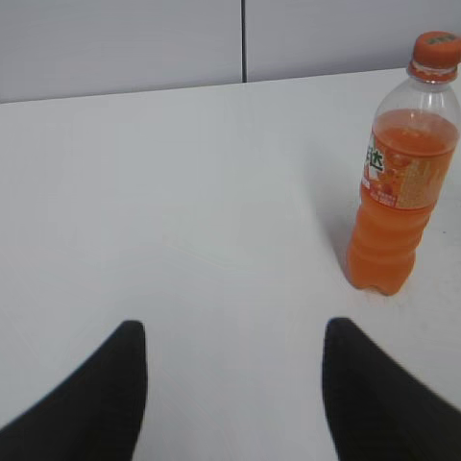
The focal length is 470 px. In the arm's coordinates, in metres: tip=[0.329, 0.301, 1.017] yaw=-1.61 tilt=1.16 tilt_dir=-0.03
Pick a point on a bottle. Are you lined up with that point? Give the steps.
Bottle: pixel (401, 183)
Going straight down, the gripper lands: below the picture
Gap right in the picture ~ 0.123 m
Gap up in the picture ~ 0.204 m
Picture right, in the arm's axes = (cos(yaw), sin(yaw)) = (cos(-1.61), sin(-1.61)) = (-0.039, -0.999)
Picture up, in the arm's axes = (-sin(yaw), cos(yaw)) = (0.999, -0.039)
Move = gap right * picture right + gap up * picture up = 0.123 * (-0.039, -0.999) + 0.204 * (0.999, -0.039) = (0.199, -0.131) m
New position = tip + move = (0.329, 0.301) + (0.199, -0.131) = (0.528, 0.170) m
Length of the move = sqrt(0.199**2 + (-0.131)**2) = 0.238 m
Lined up (within 0.02 m)? 0.238 >= 0.02, so no
